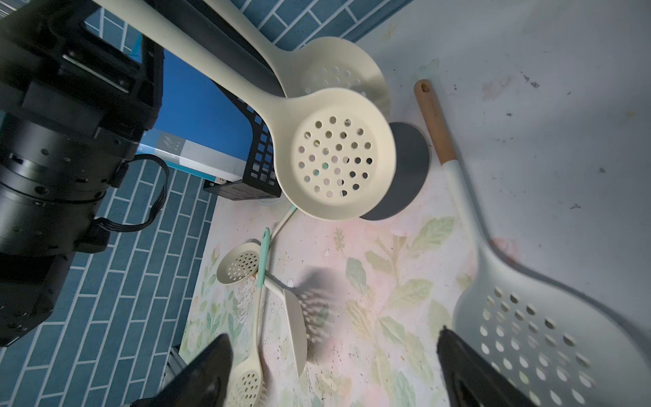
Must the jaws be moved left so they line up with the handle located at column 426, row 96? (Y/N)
N
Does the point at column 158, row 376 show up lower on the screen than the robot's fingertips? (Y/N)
Y
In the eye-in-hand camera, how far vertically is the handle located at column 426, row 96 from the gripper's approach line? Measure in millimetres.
up: 79
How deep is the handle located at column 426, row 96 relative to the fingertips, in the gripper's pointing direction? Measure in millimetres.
269
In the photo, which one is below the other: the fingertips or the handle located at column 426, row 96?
the fingertips
